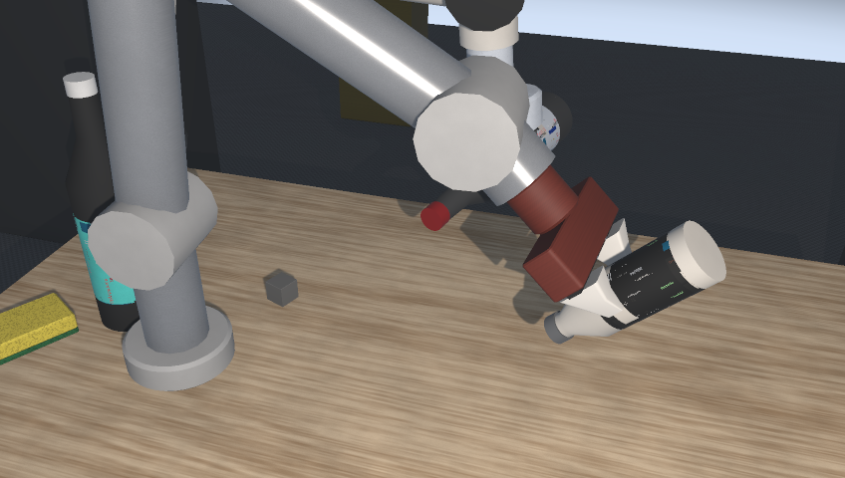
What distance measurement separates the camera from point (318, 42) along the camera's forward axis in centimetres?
61.1

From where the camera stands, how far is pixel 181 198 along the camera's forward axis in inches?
28.91

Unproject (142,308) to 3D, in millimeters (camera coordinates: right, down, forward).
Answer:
(-291, 72, 785)

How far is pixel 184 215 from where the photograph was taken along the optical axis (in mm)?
741

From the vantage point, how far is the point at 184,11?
2681mm

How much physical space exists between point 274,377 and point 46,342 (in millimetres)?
275

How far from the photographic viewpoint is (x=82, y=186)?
79.5cm

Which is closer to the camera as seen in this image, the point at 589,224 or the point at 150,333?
the point at 589,224

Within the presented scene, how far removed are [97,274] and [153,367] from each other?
14.3 cm

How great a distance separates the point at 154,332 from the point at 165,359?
0.03 m

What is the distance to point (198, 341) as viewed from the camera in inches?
32.31

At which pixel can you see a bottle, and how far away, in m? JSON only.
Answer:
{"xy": [648, 283], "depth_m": 0.646}

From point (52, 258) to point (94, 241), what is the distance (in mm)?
352

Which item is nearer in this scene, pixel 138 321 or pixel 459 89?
pixel 459 89

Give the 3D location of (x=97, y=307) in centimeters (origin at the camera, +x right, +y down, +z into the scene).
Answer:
(-40.4, 8.5, 93.4)

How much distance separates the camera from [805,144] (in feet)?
11.97

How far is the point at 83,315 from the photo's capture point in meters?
0.92

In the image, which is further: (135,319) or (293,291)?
(293,291)
